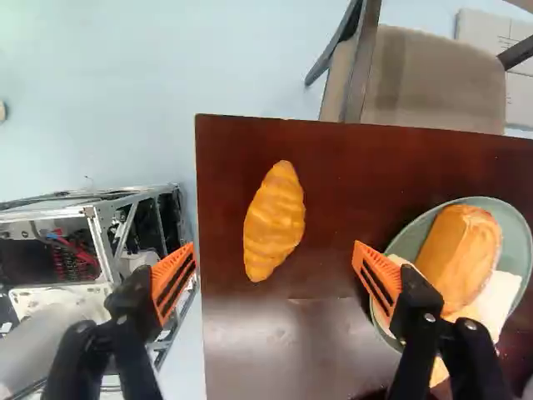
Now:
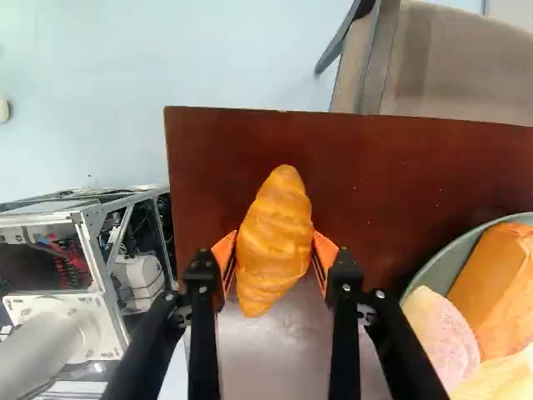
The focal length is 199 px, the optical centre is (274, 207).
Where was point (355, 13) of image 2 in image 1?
[340, 36]
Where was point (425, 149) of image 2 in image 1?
[391, 149]
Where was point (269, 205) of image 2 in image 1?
[272, 189]
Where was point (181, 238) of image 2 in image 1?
[204, 218]
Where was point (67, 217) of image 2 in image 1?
[80, 211]
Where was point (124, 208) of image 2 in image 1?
[129, 206]
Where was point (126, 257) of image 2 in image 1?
[128, 252]
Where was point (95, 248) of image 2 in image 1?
[105, 241]
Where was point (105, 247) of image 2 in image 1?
[112, 241]
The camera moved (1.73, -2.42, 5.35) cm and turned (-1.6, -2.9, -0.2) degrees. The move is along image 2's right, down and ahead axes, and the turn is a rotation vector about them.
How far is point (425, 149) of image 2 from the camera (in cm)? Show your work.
Same point in image 1: (391, 149)
Lens distortion: small
Without the rotation = (391, 149) rotated by (1.6, 2.9, 0.2) degrees = (406, 141)
Shift in x = 406 − 425 = -19 px
Pixels from centre = 406 − 274 = 132 px
Depth = (focal length × move right − pixels from centre × move ahead) ÷ shift = (199 × 1.73 − 132 × 5.35) ÷ (-19) = (344.27 − 706.2) ÷ (-19) = -361.93 ÷ (-19) = 19.0 cm
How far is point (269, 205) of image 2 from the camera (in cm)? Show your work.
Same point in image 1: (272, 189)
Lens distortion: small
Without the rotation = (272, 189) rotated by (1.6, 2.9, 0.2) degrees = (282, 183)
Shift in y = 183 − 205 = -22 px
Pixels from centre = 183 − 207 = -24 px
Depth = (focal length × move down − pixels from centre × move ahead) ÷ shift = (199 × (-2.42) − (-24) × 5.35) ÷ (-22) = (-481.58 − (-128.4)) ÷ (-22) = -353.18 ÷ (-22) = 16.1 cm
